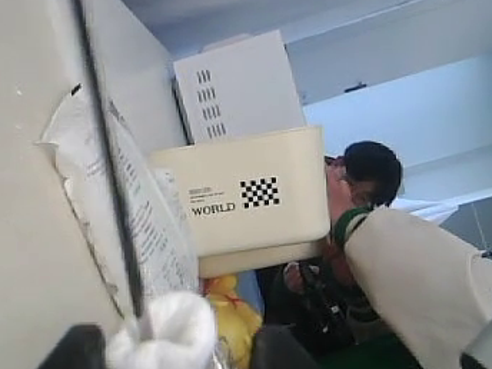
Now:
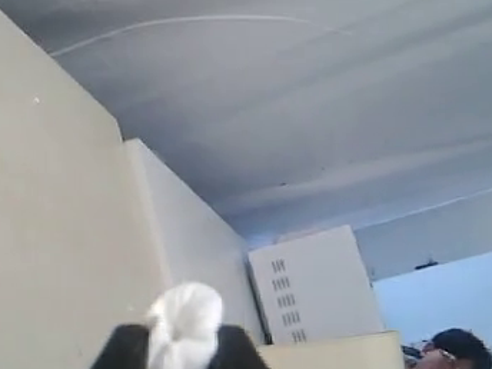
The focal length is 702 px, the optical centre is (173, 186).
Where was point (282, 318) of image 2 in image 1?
[207, 130]
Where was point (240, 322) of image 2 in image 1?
[163, 135]
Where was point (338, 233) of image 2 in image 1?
[267, 39]
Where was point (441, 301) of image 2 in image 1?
[367, 123]
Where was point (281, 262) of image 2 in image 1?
[206, 72]
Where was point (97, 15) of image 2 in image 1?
out of view
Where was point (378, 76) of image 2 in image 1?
out of view
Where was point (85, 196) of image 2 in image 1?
out of view
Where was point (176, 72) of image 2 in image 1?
out of view
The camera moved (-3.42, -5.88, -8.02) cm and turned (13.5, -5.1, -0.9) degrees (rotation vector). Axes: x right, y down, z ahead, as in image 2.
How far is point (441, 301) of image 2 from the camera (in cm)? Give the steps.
Match in image 1: (367, 123)
Lens distortion: small
Without the rotation = (367, 123) rotated by (-13.5, 5.1, 0.9) degrees = (438, 294)
Parallax in y = 294 - 301 = -7 px, too small to triangulate
Depth by eye ~ 492.5 cm
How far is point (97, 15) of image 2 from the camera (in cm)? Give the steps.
Match in image 1: out of view, so can't triangulate
Depth by eye ~ 86.9 cm
